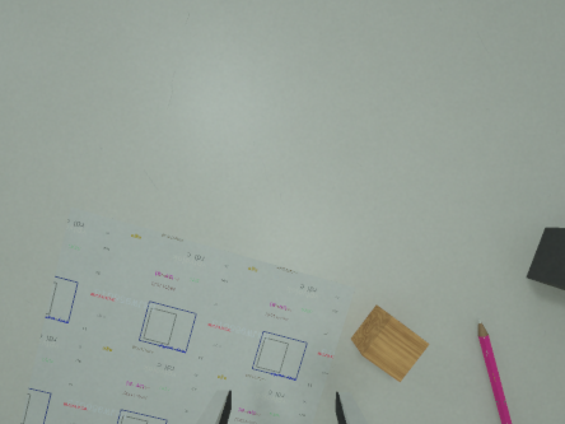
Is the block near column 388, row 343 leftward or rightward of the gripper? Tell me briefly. Right, that's it.
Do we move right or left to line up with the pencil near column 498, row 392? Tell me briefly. Right.
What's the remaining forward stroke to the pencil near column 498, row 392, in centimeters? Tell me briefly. Approx. 9.5 cm.
